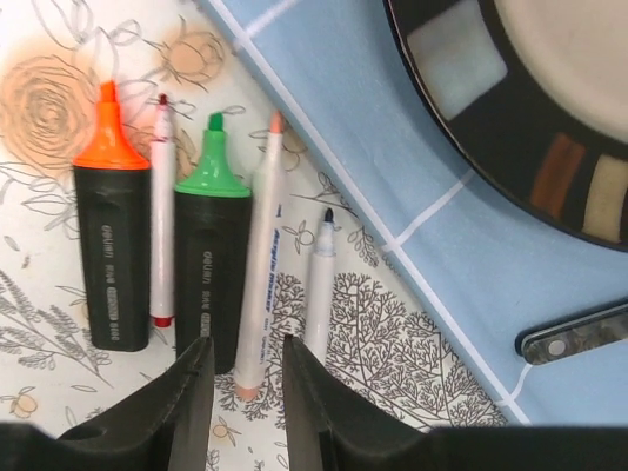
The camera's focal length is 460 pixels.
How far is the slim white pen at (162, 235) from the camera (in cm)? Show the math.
True size ~ 8.6 cm
Edges: (162, 326), (163, 94)
Apparent size = sqrt((163 - 162)**2 + (326 - 94)**2) = 232 px
Depth = focal length * true size / apparent size = 460 * 8.6 / 232 = 17.1 cm
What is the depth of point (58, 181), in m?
0.17
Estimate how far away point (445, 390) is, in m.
0.20
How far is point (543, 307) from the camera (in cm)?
17.8
